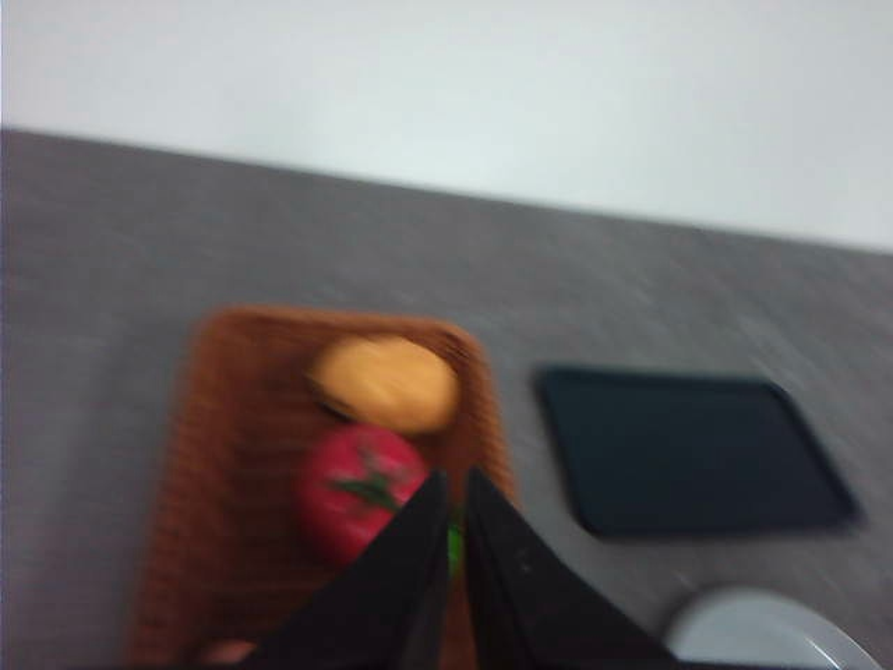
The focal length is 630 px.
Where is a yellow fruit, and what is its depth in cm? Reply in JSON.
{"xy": [383, 380], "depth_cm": 41.3}
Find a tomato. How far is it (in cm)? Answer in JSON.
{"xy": [357, 475], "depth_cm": 34.5}
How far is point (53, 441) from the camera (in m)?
0.40
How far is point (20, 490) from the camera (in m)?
0.37
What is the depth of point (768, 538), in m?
0.50
